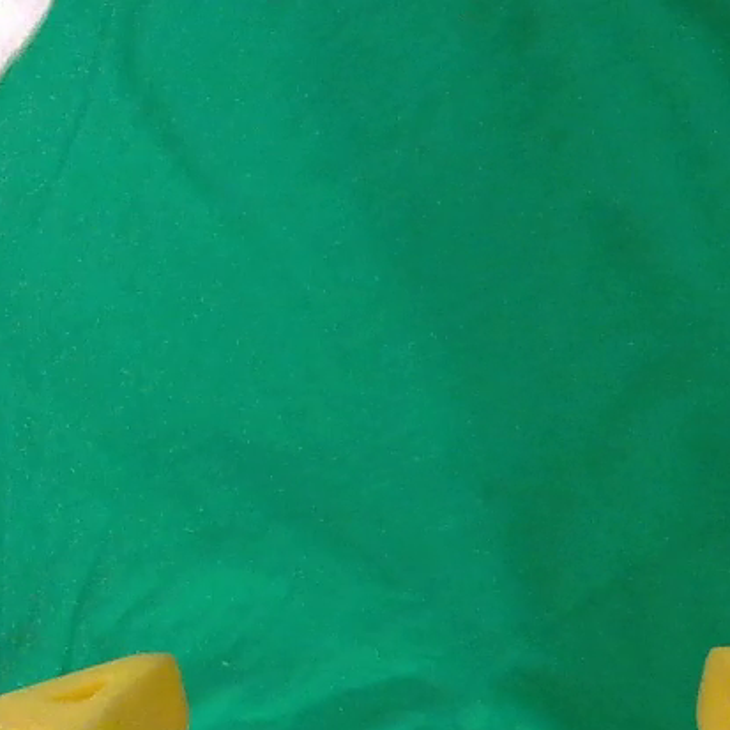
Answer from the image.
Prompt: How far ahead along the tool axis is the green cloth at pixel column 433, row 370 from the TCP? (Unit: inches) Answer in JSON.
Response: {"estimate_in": 7}

